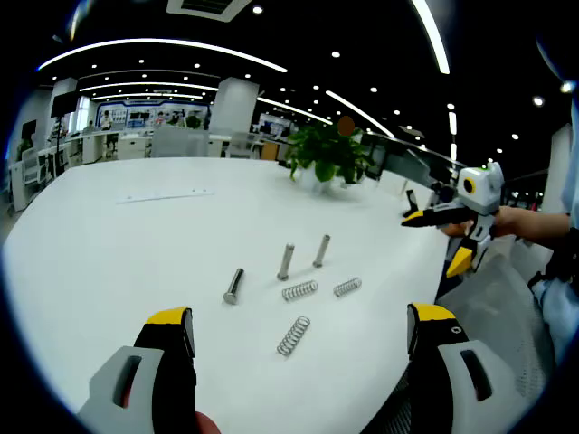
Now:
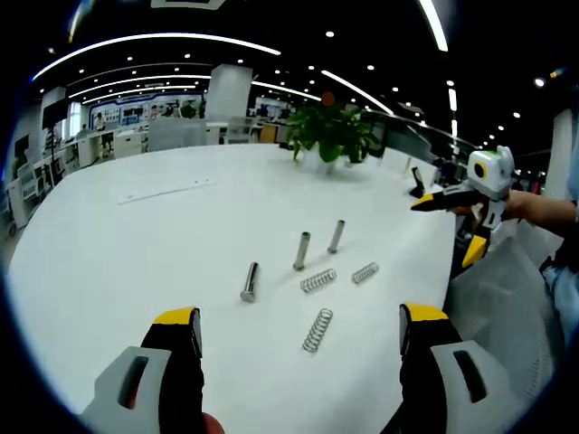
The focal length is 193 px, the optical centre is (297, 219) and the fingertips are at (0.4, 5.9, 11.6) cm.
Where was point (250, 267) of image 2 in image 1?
[236, 272]
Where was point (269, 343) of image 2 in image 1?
[245, 343]
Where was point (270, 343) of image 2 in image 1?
[246, 343]
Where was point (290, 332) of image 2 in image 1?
[267, 335]
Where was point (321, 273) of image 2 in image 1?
[303, 284]
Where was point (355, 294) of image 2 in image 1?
[335, 306]
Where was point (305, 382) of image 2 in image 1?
[276, 384]
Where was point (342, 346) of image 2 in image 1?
[317, 353]
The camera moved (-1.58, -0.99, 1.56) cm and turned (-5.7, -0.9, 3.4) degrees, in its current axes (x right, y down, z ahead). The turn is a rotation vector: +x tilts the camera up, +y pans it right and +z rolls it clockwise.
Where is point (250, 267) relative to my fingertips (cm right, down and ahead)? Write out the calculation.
In image 1: (236, 272)
Lens distortion: too large to triangulate
Depth ≈ 24.3 cm
Right of the camera ≈ -6.1 cm
Down from the camera ≈ 6.2 cm
Offset = (right, down, depth) - fingertips = (-6.1, 6.2, 24.3) - (0.4, 5.9, 11.6) = (-6.5, 0.3, 12.7) cm
Is that point where the fingertips would close? no
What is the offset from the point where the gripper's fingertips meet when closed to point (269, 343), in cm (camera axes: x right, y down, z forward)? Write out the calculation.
In image 1: (245, 343)
Lens distortion: too large to triangulate
Depth ≈ 16.5 cm
Right of the camera ≈ -2.9 cm
Down from the camera ≈ 12.5 cm
Offset = (right, down, depth) - fingertips = (-2.9, 12.5, 16.5) - (0.4, 5.9, 11.6) = (-3.3, 6.6, 4.9) cm
Is that point where the fingertips would close? no
